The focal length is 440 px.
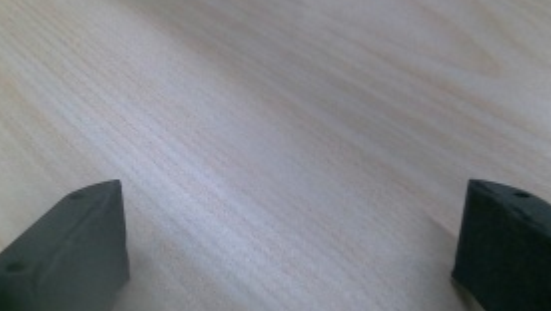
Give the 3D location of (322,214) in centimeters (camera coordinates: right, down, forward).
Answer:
(1.6, 2.0, 14.6)

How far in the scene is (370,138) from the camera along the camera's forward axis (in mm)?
163

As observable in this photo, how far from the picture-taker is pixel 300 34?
0.193 metres

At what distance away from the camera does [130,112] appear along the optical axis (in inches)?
6.62

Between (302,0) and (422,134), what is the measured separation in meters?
0.086

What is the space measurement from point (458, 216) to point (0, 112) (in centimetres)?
17.5

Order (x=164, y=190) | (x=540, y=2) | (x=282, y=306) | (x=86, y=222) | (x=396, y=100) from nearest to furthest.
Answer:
(x=86, y=222) → (x=282, y=306) → (x=164, y=190) → (x=396, y=100) → (x=540, y=2)

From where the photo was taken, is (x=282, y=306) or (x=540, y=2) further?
(x=540, y=2)

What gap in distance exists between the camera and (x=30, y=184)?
15.0cm

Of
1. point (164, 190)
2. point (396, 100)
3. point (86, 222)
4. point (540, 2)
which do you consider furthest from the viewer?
point (540, 2)

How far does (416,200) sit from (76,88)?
13.8cm

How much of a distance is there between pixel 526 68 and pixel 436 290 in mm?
106

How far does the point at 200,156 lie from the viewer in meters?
0.157

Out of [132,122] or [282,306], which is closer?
[282,306]

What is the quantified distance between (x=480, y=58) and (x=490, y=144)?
0.044 meters

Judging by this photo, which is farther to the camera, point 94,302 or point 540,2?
point 540,2

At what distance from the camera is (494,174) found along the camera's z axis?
15.5cm

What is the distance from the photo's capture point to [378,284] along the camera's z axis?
13.3 cm

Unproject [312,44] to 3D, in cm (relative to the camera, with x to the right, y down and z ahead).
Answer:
(1.6, -4.7, 18.9)

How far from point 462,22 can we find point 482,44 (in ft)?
0.048

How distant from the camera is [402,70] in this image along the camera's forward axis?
0.182 meters

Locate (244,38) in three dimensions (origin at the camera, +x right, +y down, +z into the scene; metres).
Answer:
(-0.014, -0.050, 0.191)

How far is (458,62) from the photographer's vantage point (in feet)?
0.607
